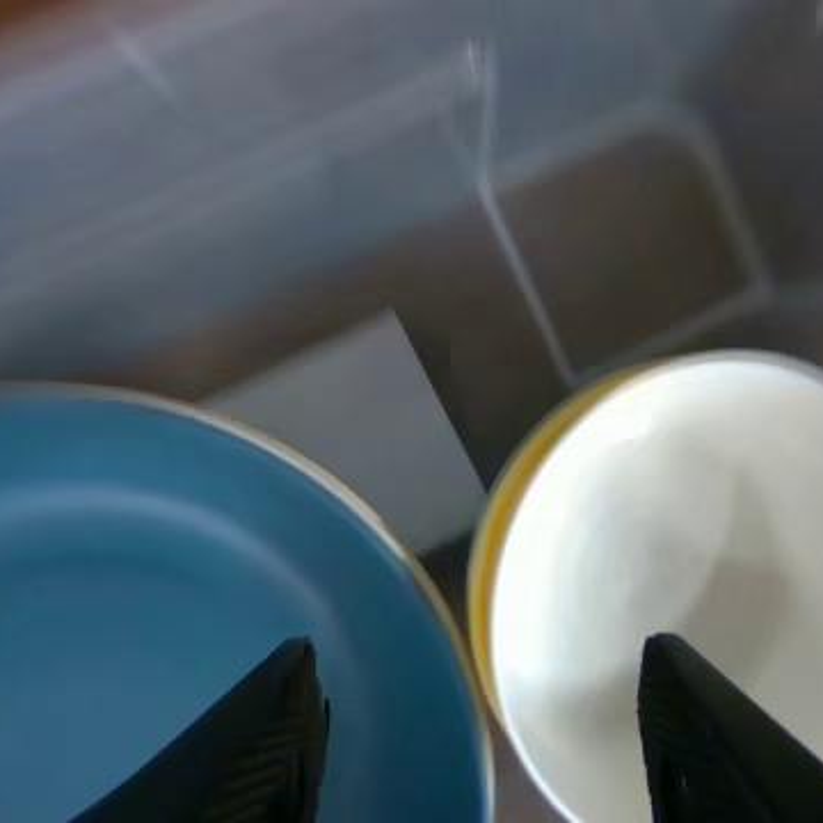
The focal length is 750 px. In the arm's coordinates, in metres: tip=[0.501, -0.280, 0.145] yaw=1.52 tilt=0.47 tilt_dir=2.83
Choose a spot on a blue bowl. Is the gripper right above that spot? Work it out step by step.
Blue bowl: pixel (46, 552)
Spot straight below the gripper: (429, 516)
Error right in the picture ~ -0.104 m
Error up in the picture ~ -0.005 m
Picture right, in the arm's axes = (cos(yaw), sin(yaw)) = (cos(1.52), sin(1.52)) = (0.051, 0.999)
Picture up, in the arm's axes = (-sin(yaw), cos(yaw)) = (-0.999, 0.051)
Move = error right * picture right + error up * picture up = -0.104 * (0.051, 0.999) + (-0.005) * (-0.999, 0.051) = (0.000, -0.104) m
Goal = tip + move = (0.501, -0.280) + (0.000, -0.104) = (0.501, -0.384) m
Length of the move = sqrt(0.000**2 + (-0.104)**2) = 0.104 m
Lined up (within 0.02 m)? 0.104 >= 0.02, so no
